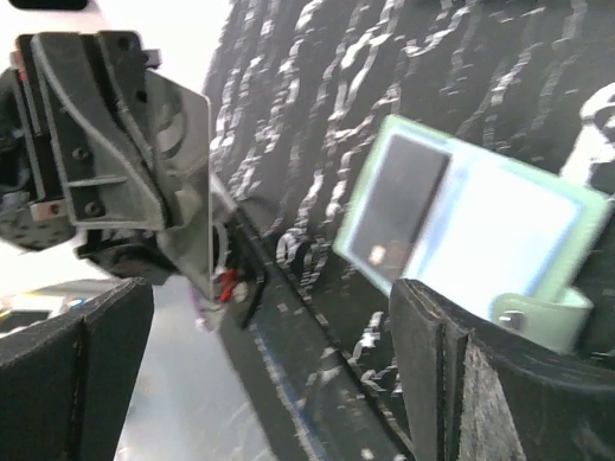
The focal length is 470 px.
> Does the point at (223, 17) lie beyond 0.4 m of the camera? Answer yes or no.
Yes
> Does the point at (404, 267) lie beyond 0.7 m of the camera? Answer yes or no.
No
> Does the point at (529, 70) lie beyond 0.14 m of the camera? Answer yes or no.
Yes
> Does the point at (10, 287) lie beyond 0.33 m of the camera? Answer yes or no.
Yes
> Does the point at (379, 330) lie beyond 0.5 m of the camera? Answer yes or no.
No
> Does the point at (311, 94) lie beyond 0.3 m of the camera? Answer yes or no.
Yes
